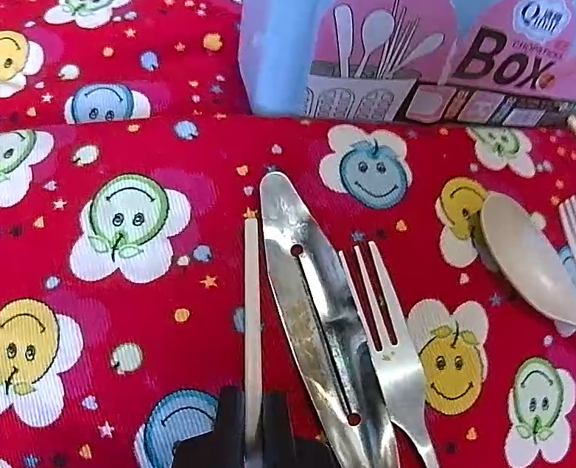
Operator: Is the camera more than 10 cm away from the spot at (x=300, y=222)? (Y/N)
Robot: Y
Operator: Distance of the spot at (x=431, y=126) from the lens (centimeters)?
Robot: 18.6 cm
Operator: Quick one: depth of the spot at (x=278, y=186) (centimeters)?
Robot: 14.8 cm
Operator: Does the spot at (x=192, y=15) appear deeper in the image than the spot at (x=136, y=286)? (Y/N)
Robot: Y
Operator: How far does the camera sit from the spot at (x=253, y=382) (centimeters)?
Robot: 11.6 cm
Operator: Estimate depth: the spot at (x=544, y=314). Measure in centimeters.
Robot: 14.5 cm
